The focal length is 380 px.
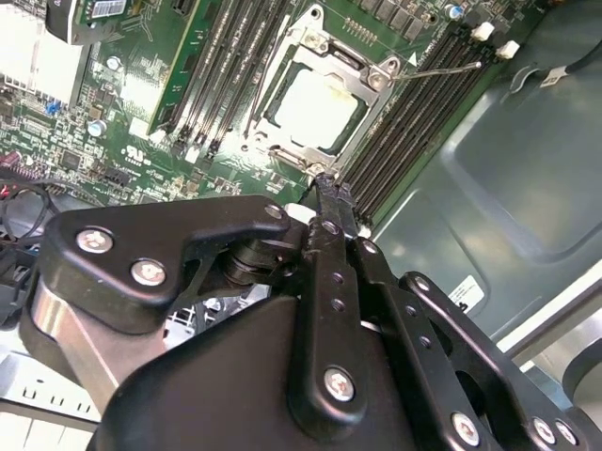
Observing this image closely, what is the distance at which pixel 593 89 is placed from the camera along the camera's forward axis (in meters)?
0.174

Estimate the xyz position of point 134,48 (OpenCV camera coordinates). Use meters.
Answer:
(-0.098, -0.105, 0.220)

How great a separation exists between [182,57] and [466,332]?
0.188 m

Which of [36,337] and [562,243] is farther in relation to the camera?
[562,243]

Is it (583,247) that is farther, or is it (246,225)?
(583,247)

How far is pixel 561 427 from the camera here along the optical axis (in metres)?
0.080

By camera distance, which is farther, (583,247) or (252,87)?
(252,87)

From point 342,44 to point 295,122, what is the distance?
54 millimetres

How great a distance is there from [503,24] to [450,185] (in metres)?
0.098

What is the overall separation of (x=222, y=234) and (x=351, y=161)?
0.606ft

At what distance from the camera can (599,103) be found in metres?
0.168

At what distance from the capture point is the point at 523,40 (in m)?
0.225

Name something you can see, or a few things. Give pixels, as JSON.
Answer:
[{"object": "thin wire lever", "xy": [448, 70]}]

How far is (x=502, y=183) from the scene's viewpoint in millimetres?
201

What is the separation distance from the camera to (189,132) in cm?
24.4

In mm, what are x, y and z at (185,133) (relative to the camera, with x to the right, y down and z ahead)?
(-74, -59, 244)

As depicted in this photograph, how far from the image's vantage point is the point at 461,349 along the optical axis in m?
0.099

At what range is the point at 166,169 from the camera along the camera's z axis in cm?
26.4
